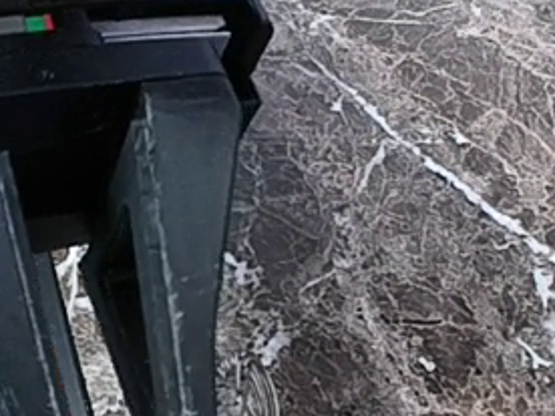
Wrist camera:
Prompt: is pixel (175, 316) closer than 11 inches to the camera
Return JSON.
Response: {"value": true}

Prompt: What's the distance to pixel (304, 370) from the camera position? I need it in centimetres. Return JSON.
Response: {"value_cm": 27.9}

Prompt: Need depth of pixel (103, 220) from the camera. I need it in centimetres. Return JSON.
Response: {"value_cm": 14.9}

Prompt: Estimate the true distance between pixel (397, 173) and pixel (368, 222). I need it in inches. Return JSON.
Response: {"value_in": 1.3}

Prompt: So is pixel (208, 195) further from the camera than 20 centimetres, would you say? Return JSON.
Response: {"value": false}

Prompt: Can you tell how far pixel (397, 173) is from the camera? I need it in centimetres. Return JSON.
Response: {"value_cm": 34.3}

